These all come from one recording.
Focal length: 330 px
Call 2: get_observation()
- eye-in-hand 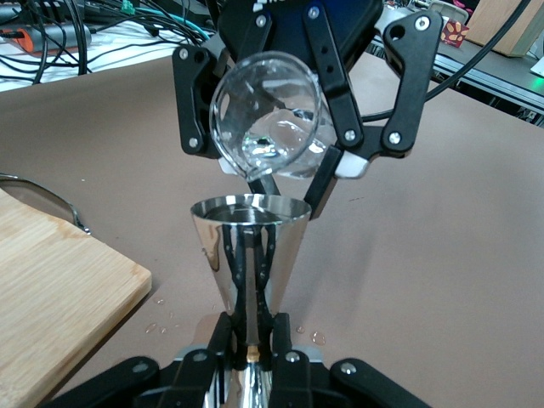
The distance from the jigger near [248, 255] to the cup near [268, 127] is 8.0cm.
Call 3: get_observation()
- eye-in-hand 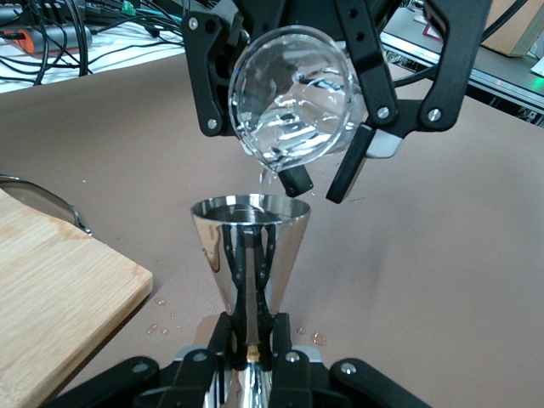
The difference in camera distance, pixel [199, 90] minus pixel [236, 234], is 7.3cm.
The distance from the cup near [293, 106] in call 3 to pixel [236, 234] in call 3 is 8.3cm.
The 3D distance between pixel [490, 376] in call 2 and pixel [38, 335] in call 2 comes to 31.4cm.
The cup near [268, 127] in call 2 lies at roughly 16.9cm from the camera.
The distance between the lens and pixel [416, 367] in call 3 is 24.5cm.
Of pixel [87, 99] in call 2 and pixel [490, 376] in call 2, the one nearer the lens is pixel [490, 376] in call 2.
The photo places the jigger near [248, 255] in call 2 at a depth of 11.3cm.
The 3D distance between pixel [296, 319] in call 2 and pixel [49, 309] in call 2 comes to 16.0cm.
